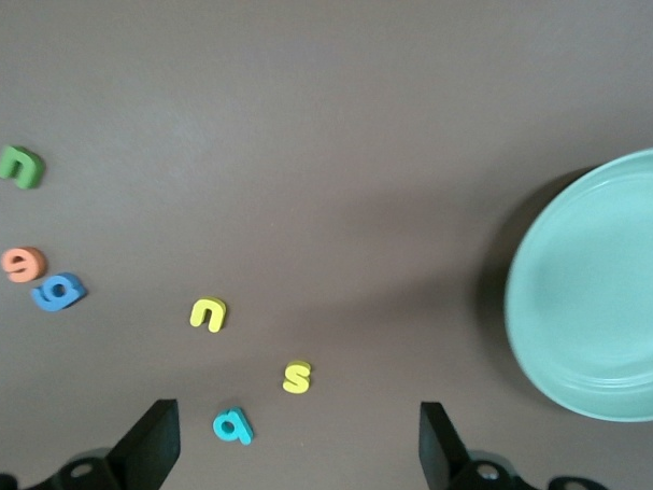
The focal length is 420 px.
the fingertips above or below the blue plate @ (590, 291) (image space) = below
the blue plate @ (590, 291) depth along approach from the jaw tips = 14.7cm
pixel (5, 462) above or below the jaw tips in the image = below
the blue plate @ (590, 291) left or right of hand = right
